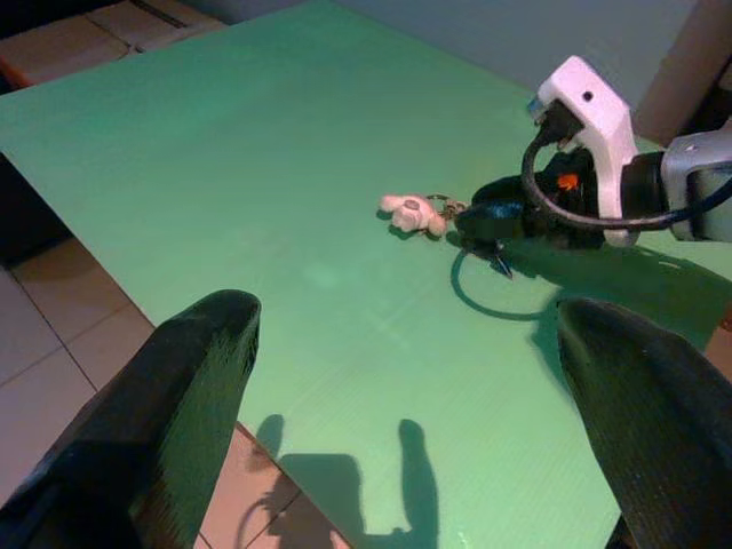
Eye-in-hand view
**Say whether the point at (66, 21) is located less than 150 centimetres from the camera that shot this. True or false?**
true

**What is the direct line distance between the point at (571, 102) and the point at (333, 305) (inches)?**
7.4 inches

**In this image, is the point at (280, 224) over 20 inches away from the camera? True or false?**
false

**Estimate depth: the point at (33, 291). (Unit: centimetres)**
90.9 centimetres

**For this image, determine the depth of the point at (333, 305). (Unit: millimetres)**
321 millimetres

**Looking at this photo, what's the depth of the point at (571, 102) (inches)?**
9.2 inches

